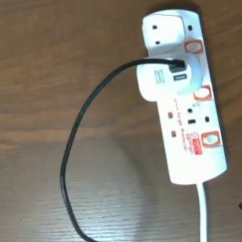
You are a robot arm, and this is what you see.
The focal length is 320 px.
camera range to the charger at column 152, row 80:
365 mm.
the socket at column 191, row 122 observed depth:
390 mm.
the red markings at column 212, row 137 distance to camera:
391 mm.
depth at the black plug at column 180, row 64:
356 mm.
